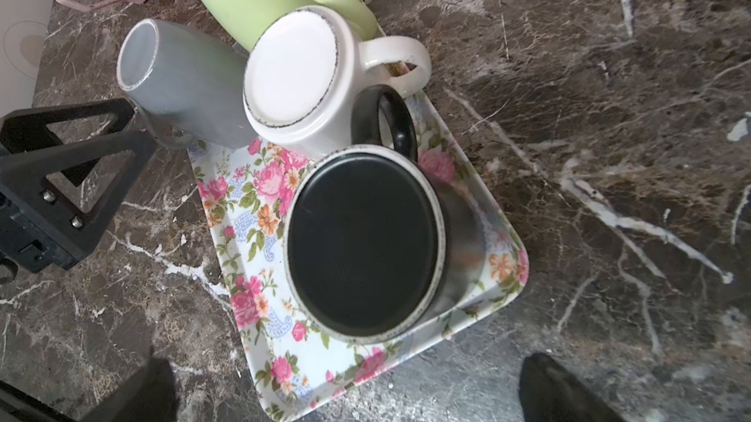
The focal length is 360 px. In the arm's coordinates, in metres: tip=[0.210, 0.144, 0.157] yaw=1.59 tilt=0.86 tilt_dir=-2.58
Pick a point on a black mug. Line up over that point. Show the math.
Black mug: pixel (384, 247)
Where the gripper would land: (464, 314)
Gap right in the image ≈ -0.011 m
Gap up in the image ≈ 0.033 m
Image right, in the arm's axes = (cos(yaw), sin(yaw)) = (cos(1.59), sin(1.59)) = (-0.019, 1.000)
Image up, in the arm's axes = (-sin(yaw), cos(yaw)) = (-1.000, -0.019)
Move = gap right × image right + gap up × image up = -0.011 × (-0.019, 1.000) + 0.033 × (-1.000, -0.019) = (-0.033, -0.012) m
Target = tip + move = (0.210, 0.144) + (-0.033, -0.012) = (0.177, 0.132) m
Length of the move = √((-0.033)² + (-0.012)²) = 0.035 m
Lined up before moving (within 0.02 m)? 0.035 ≥ 0.02, so no
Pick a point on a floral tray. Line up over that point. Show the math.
Floral tray: pixel (306, 367)
Where the gripper would land: (464, 314)
Gap right in the image ≈ -0.122 m
Gap up in the image ≈ -0.043 m
Image right, in the arm's axes = (cos(yaw), sin(yaw)) = (cos(1.59), sin(1.59)) = (-0.019, 1.000)
Image up, in the arm's axes = (-sin(yaw), cos(yaw)) = (-1.000, -0.019)
Move = gap right × image right + gap up × image up = -0.122 × (-0.019, 1.000) + (-0.043) × (-1.000, -0.019) = (0.045, -0.121) m
Target = tip + move = (0.210, 0.144) + (0.045, -0.121) = (0.255, 0.023) m
Length of the move = √(0.045² + (-0.121)²) = 0.129 m
Lined up before moving (within 0.02 m)? 0.129 ≥ 0.02, so no
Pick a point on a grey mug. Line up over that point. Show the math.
Grey mug: pixel (178, 70)
Where the gripper would land: (464, 314)
Gap right in the image ≈ -0.168 m
Gap up in the image ≈ 0.152 m
Image right, in the arm's axes = (cos(yaw), sin(yaw)) = (cos(1.59), sin(1.59)) = (-0.019, 1.000)
Image up, in the arm's axes = (-sin(yaw), cos(yaw)) = (-1.000, -0.019)
Move = gap right × image right + gap up × image up = -0.168 × (-0.019, 1.000) + 0.152 × (-1.000, -0.019) = (-0.149, -0.171) m
Target = tip + move = (0.210, 0.144) + (-0.149, -0.171) = (0.061, -0.027) m
Length of the move = √((-0.149)² + (-0.171)²) = 0.227 m
Lined up before moving (within 0.02 m)? 0.227 ≥ 0.02, so no
